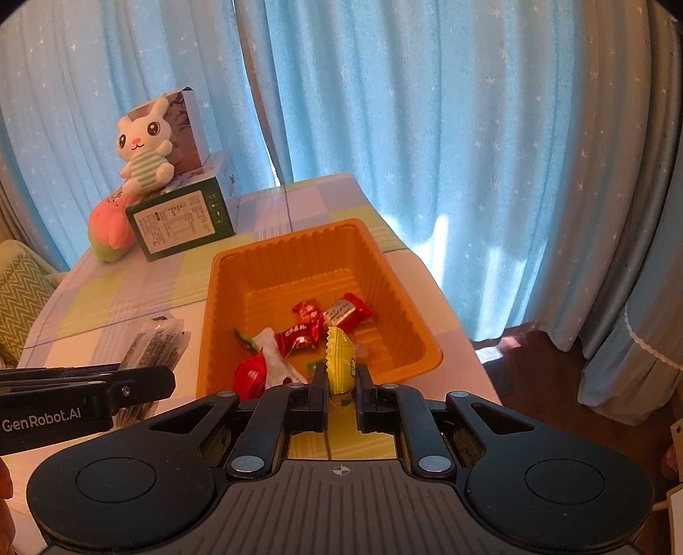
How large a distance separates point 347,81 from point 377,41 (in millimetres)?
134

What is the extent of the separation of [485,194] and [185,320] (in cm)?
80.4

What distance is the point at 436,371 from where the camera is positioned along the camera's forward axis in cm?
31.4

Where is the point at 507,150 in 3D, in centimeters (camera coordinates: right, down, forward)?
(43.8, -38.1, 69.5)

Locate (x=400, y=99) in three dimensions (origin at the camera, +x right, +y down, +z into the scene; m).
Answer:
(0.148, -0.479, 0.670)

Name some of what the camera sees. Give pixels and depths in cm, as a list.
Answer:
- small yellow packet (338, 357): 12.5 cm
- white wrapper (273, 357): 33.1 cm

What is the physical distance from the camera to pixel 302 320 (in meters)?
0.374

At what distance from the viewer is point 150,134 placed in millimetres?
471

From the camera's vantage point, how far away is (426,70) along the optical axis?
1.959ft

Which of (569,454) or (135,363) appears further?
(135,363)

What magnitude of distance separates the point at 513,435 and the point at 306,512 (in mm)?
49

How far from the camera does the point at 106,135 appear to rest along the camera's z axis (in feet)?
2.333

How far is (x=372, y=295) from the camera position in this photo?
0.386 metres

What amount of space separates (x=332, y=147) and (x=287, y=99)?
17.8cm

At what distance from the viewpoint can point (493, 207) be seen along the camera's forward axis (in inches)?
31.90

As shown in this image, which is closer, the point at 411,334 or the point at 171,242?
the point at 411,334

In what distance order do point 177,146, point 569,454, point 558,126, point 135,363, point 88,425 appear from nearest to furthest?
point 569,454 < point 88,425 < point 135,363 < point 177,146 < point 558,126

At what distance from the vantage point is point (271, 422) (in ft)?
0.238
